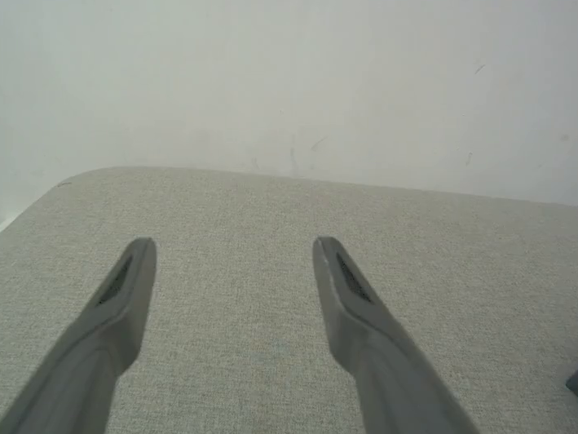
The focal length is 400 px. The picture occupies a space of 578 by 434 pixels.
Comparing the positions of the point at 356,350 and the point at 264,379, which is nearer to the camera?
the point at 356,350

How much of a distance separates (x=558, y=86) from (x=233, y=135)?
1.522 feet

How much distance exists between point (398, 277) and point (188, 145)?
0.42m

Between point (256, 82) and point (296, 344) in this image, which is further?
point (256, 82)

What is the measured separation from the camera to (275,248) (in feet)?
1.10

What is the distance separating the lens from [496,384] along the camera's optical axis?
240 mm

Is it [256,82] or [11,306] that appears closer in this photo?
[11,306]

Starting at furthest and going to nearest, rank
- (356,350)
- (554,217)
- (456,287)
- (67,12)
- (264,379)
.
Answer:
(67,12) → (554,217) → (456,287) → (264,379) → (356,350)

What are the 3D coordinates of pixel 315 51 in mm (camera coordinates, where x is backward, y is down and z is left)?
(-542, -226, -35)

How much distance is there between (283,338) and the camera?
256mm

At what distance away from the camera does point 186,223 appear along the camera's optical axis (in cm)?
36.5

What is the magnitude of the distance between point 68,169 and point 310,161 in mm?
407

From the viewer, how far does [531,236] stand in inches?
14.93

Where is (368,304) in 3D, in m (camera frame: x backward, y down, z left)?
(-0.087, 0.018, -0.016)

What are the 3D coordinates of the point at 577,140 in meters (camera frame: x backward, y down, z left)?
(-0.621, -0.113, -0.425)

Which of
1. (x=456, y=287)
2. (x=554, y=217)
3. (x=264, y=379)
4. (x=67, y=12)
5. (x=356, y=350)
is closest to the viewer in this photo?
(x=356, y=350)

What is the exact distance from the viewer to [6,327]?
25.2 cm

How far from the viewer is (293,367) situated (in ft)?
0.79

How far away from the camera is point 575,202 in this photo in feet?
2.23

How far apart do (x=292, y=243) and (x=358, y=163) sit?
328 mm

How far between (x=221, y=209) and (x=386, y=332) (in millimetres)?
325

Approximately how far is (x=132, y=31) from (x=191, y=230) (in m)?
0.34

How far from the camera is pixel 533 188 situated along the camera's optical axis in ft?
2.18
